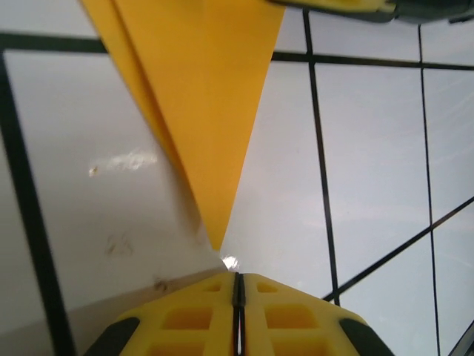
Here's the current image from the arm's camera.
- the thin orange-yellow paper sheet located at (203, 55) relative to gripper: Left by 1.1 cm, then up by 6.7 cm, then forward by 2.5 cm
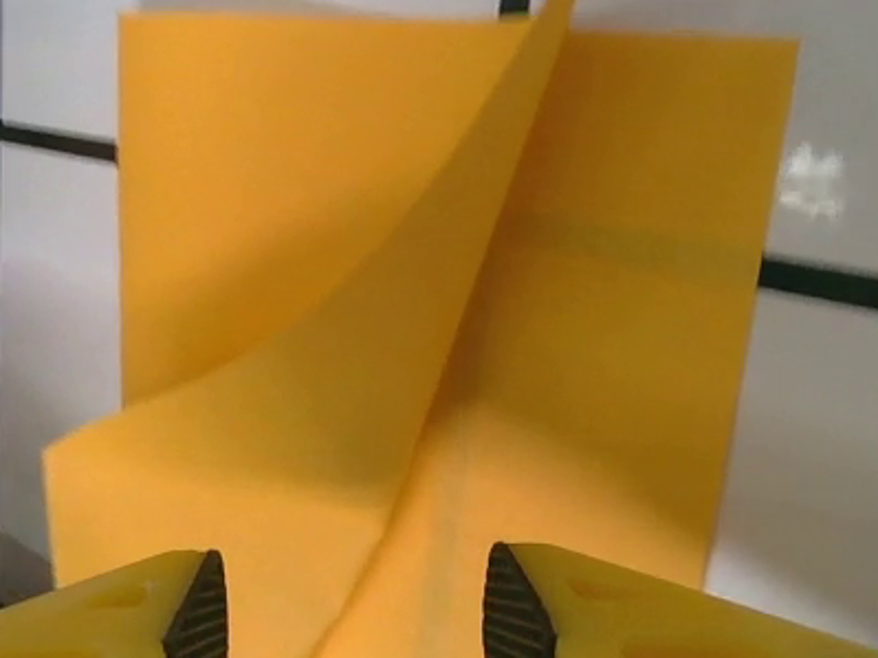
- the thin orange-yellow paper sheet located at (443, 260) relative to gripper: Right by 1.1 cm, then up by 2.3 cm, then forward by 3.4 cm
